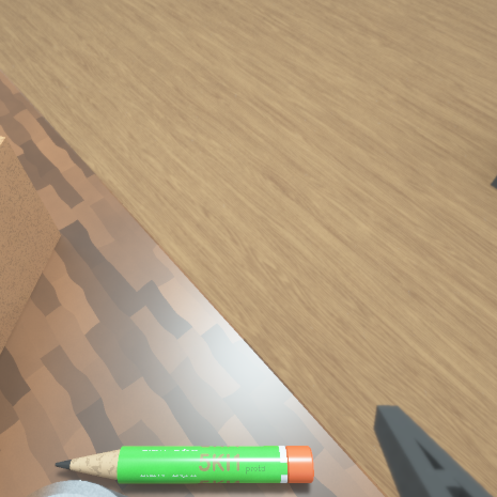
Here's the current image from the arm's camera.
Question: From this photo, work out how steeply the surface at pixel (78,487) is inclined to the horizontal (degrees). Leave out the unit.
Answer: 45

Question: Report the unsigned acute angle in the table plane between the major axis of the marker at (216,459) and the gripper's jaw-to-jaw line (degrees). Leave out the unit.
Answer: 2

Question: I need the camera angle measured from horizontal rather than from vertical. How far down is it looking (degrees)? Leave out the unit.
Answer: 58

